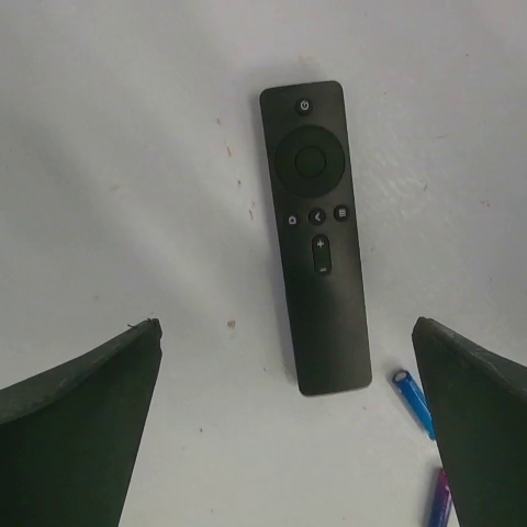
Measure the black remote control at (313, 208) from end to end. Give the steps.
Real span ≈ 14.8 cm
Endpoints: (300, 84), (334, 392)
Span in pixels = √((334 − 300)² + (392 − 84)²) = 310 px
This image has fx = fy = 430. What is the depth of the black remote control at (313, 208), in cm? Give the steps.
Distance from the camera = focal length × real span / span in pixels = 430 × 14.8 / 310 = 20.5 cm
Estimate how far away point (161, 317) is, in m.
0.213
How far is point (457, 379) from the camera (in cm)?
11.0
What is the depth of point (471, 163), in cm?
21.6
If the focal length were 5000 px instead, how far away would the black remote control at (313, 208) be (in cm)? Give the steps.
Distance from the camera = focal length × real span / span in pixels = 5000 × 14.8 / 310 = 238.7 cm
